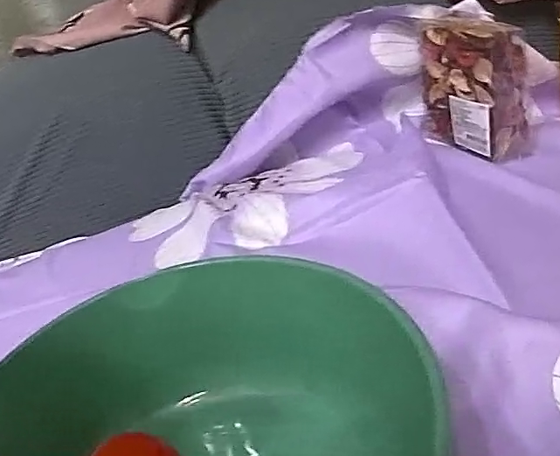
1. The spot at pixel column 184, row 437 is how far from the camera?
247 millimetres
2. Guess how far the spot at pixel column 260, row 408 is from the lens.
249 millimetres
3. Point to the green bowl, then give the depth in millimeters.
column 357, row 389, 220 millimetres
